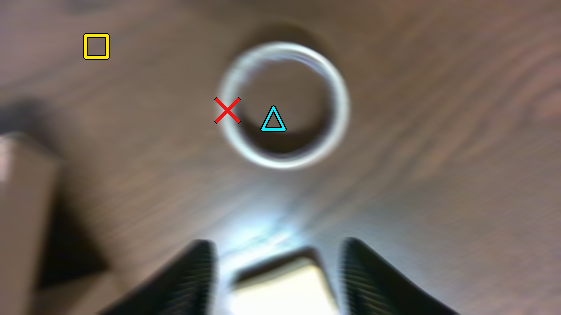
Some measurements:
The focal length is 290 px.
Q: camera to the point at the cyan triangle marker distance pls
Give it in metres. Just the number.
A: 0.233
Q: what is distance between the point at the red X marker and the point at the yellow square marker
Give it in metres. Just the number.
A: 0.117
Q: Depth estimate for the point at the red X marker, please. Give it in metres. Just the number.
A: 0.216
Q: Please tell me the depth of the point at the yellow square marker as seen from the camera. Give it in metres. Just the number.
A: 0.222
